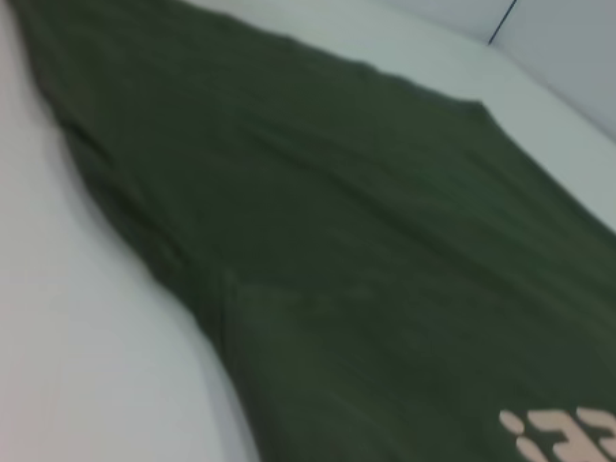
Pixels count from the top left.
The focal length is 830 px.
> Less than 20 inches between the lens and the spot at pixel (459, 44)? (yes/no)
no
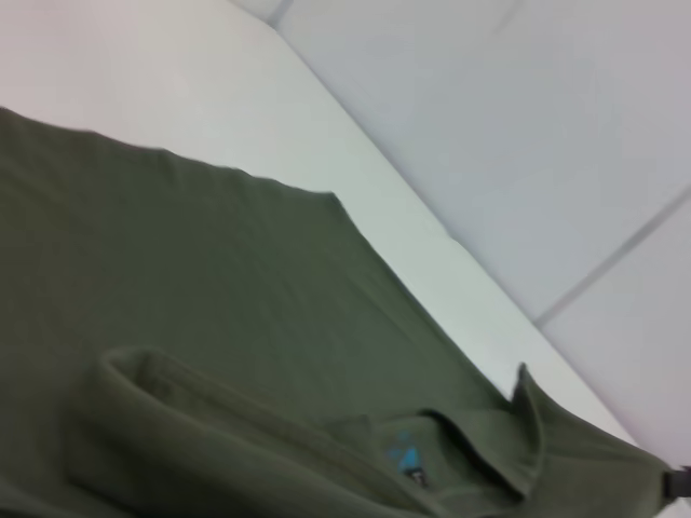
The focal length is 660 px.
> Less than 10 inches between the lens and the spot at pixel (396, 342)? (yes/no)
no
